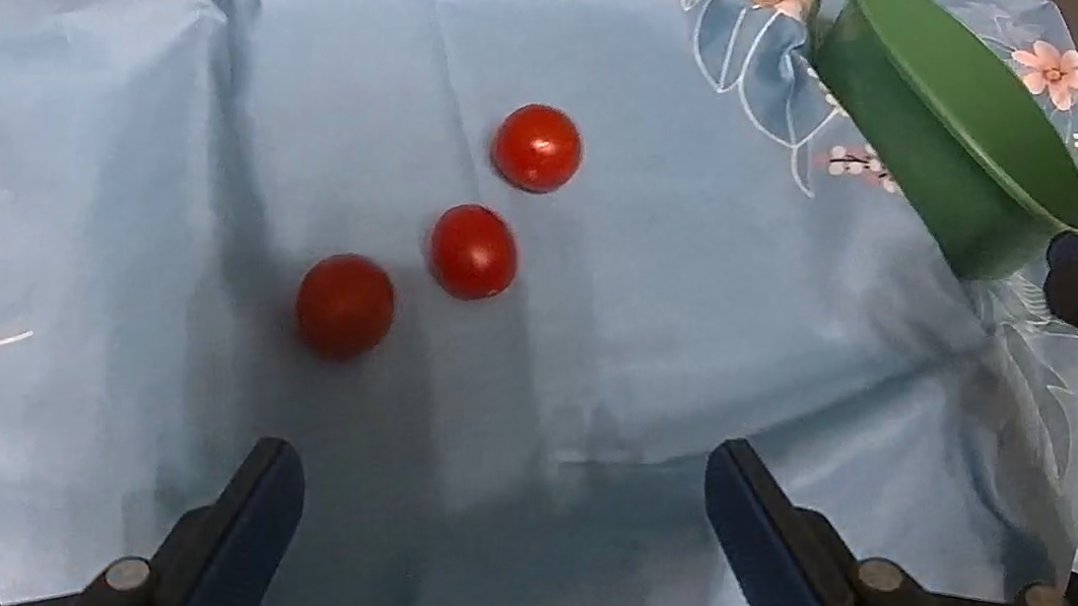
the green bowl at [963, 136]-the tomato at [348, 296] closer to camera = tomato
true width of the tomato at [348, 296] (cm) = 2.7
